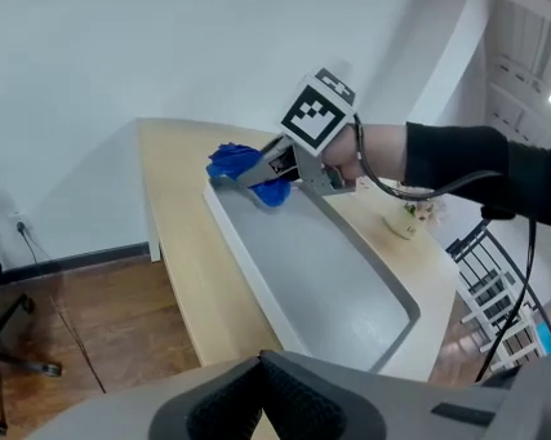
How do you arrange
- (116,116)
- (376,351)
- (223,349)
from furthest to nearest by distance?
(116,116) > (376,351) > (223,349)

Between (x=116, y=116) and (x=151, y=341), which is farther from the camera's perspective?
(x=151, y=341)

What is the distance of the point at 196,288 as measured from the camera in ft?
0.643

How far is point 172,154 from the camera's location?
0.431 m

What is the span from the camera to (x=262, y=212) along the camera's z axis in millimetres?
342

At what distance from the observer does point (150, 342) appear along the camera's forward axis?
2.112 feet

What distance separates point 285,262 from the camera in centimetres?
26.9

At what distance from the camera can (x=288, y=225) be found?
1.129 feet

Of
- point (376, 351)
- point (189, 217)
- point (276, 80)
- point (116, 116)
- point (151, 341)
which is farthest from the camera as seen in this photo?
point (276, 80)

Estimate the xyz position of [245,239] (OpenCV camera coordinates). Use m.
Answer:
(-0.042, 0.027, 0.274)

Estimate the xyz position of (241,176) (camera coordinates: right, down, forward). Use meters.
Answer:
(-0.051, -0.069, 0.304)

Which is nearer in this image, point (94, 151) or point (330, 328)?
point (330, 328)

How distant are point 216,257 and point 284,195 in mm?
158

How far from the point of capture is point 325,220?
41.3 cm

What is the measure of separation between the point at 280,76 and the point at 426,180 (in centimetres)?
82.7

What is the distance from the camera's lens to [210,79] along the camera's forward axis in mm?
653

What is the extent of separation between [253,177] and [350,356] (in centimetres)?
28.0

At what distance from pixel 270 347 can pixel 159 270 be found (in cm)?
101.2

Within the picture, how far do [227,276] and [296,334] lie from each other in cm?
10.8

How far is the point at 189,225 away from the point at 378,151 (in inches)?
10.65

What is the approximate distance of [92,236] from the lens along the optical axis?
0.711m

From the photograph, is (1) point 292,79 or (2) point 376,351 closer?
(2) point 376,351

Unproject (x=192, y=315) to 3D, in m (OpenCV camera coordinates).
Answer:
(-0.084, 0.095, 0.170)
